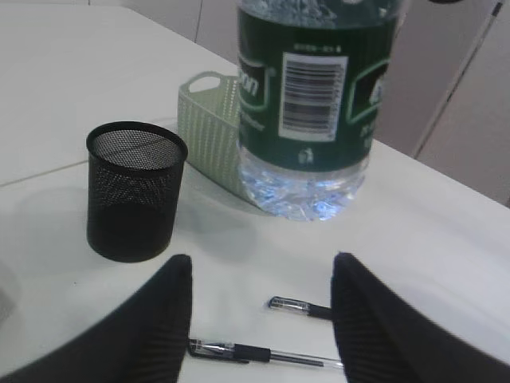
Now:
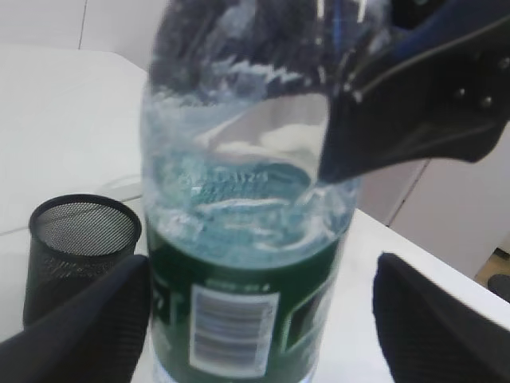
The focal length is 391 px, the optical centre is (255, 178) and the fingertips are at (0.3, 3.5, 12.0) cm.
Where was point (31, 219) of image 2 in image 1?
[87, 141]
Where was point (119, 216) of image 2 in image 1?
[165, 142]
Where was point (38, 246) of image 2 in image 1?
[95, 160]
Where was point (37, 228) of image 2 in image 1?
[93, 147]
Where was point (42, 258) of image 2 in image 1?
[99, 170]
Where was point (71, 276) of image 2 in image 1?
[125, 200]
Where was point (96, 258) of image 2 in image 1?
[148, 172]
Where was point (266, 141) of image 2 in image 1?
out of view
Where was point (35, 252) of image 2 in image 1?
[92, 167]
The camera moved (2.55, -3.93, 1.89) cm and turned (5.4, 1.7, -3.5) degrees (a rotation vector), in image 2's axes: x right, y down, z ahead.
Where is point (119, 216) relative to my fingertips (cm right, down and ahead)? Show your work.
Same point in image 1: (165, 142)
Lens distortion: small
With the camera's turn undone = (165, 142) rotated by (-5.4, -1.7, 3.5) degrees = (154, 173)
Parallax in y = 173 - 216 = -43 px
Pixels from centre = 173 - 178 = -5 px
Depth = (focal length * move down - pixels from centre * move ahead) / parallax = (391 * (-3.93) - (-5) * 1.89) / (-43) = (-1536.63 - (-9.45)) / (-43) = -1527.18 / (-43) = 35.5 cm
Right of the camera = (x - centre x) * depth / focal length = (119 - 255) * 35.5 / 391 = -12.3 cm
Down from the camera = (y - centre y) * depth / focal length = (216 - 178) * 35.5 / 391 = 3.5 cm
From the fingertips = (right, down, depth) - fingertips = (-12.3, 3.5, 35.5) - (0.3, 3.5, 12.0) = (-12.6, 0.0, 23.5) cm
Between the fingers? no
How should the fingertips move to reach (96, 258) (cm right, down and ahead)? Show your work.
Same point in image 1: (148, 172)
Lens distortion: small
With the camera's turn undone = (148, 172) rotated by (-5.4, -1.7, 3.5) degrees = (135, 202)
Parallax in y = 202 - 258 = -56 px
Pixels from centre = 202 - 178 = 24 px
Depth = (focal length * move down - pixels from centre * move ahead) / parallax = (391 * (-3.93) - 24 * 1.89) / (-56) = (-1536.63 - 45.36) / (-56) = -1581.99 / (-56) = 28.2 cm
Right of the camera = (x - centre x) * depth / focal length = (96 - 255) * 28.2 / 391 = -11.5 cm
Down from the camera = (y - centre y) * depth / focal length = (258 - 178) * 28.2 / 391 = 5.8 cm
From the fingertips = (right, down, depth) - fingertips = (-11.5, 5.8, 28.2) - (0.3, 3.5, 12.0) = (-11.8, 2.3, 16.2) cm
Between the fingers? no
